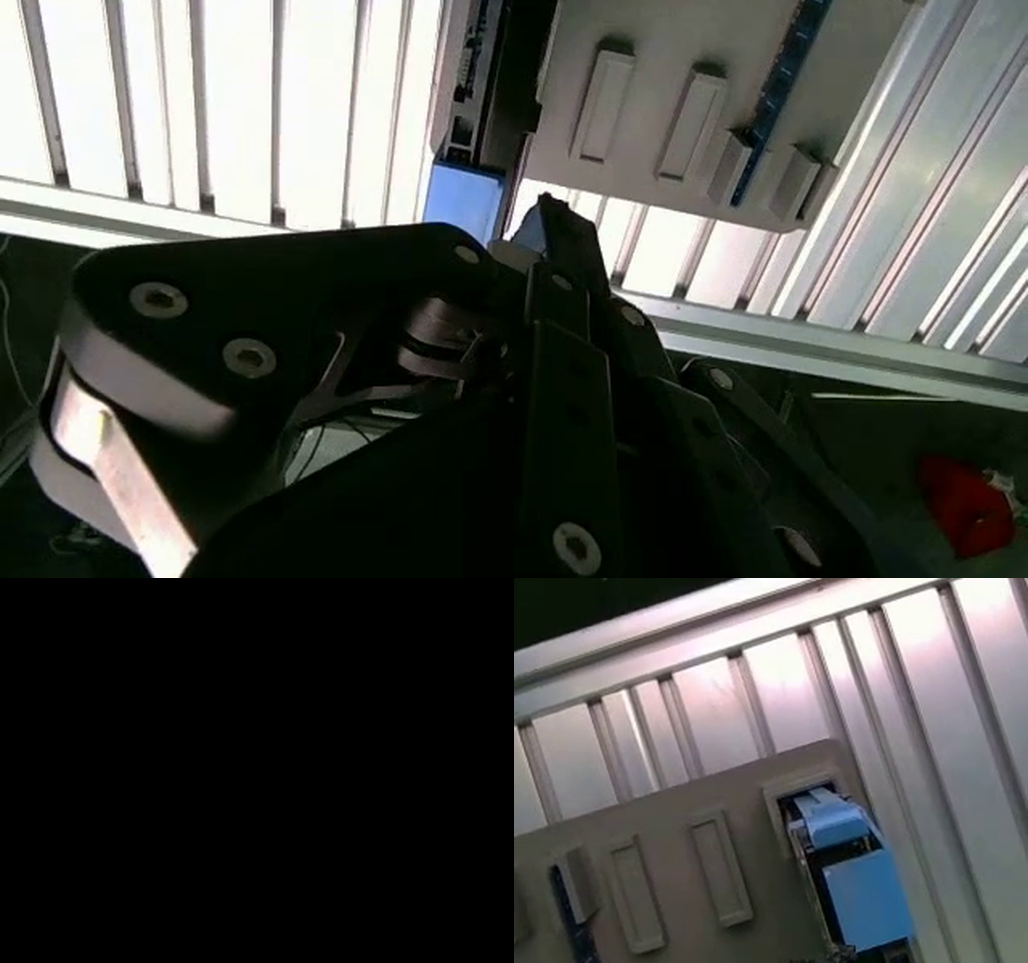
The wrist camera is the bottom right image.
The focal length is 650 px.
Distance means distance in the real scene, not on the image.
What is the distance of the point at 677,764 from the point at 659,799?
0.021 m

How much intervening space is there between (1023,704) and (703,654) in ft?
0.572

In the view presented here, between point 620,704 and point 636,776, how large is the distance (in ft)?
0.131

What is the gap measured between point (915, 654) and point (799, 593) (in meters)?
0.071

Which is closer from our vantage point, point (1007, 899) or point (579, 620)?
point (1007, 899)

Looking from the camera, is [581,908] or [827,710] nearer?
[581,908]

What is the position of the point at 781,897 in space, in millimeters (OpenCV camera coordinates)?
(6, 65, 339)

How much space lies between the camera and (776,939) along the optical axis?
13.40 inches

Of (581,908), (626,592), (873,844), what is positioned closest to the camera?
(873,844)

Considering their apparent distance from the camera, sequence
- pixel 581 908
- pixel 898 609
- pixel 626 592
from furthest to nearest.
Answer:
pixel 626 592 > pixel 898 609 > pixel 581 908

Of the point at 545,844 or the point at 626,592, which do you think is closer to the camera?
the point at 545,844

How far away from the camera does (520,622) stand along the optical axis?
1.132m

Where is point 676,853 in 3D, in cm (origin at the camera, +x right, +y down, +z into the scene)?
(-4.9, 4.2, 33.7)

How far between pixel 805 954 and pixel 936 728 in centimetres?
13.7

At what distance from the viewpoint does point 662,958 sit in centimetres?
34.1

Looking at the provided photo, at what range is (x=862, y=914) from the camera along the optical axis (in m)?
0.190

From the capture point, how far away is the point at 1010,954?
34.8 cm

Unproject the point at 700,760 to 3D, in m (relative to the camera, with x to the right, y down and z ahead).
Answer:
(-0.038, -0.005, 0.345)

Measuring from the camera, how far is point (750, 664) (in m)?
0.342

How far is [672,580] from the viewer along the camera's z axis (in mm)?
1128

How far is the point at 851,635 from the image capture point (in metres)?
0.342

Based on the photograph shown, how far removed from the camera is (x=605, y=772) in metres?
0.345

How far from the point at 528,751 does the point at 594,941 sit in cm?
10.6
